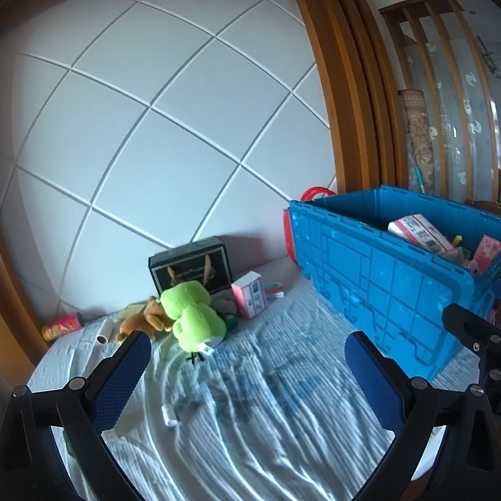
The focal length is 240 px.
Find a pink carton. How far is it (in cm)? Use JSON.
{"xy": [247, 289], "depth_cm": 67.8}
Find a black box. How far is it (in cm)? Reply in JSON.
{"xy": [187, 259], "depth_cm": 79.4}
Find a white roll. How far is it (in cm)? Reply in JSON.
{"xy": [170, 420], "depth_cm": 39.6}
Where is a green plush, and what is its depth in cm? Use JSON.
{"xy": [185, 303], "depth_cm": 61.8}
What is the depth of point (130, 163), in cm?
72.7
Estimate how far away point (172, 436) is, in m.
0.375
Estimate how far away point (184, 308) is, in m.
0.616
